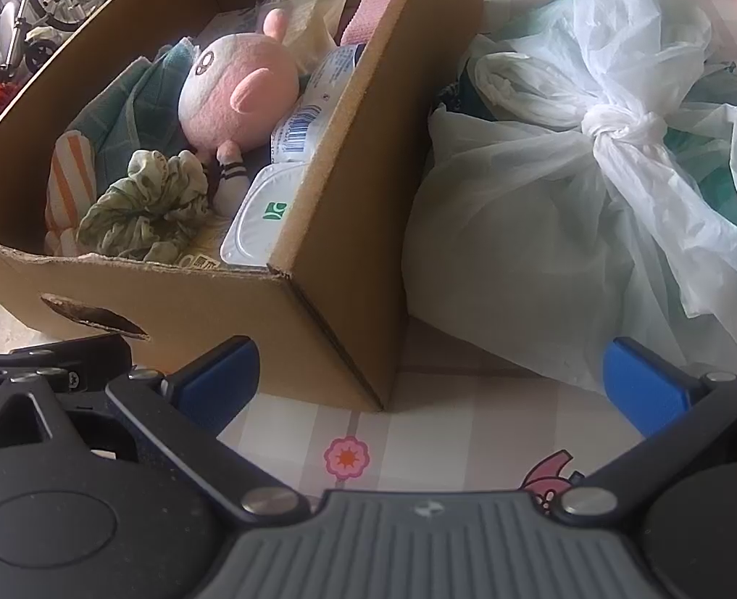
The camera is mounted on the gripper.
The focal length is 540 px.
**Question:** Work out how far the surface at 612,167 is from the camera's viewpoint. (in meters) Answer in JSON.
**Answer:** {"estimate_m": 0.18}

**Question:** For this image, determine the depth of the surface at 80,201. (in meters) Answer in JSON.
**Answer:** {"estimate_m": 0.31}

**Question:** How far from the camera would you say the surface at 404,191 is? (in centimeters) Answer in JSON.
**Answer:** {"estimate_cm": 24}

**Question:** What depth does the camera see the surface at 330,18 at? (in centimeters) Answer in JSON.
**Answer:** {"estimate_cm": 41}

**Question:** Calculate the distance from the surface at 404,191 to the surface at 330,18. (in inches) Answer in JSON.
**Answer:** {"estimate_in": 10}

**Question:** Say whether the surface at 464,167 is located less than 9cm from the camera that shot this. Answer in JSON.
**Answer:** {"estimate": false}

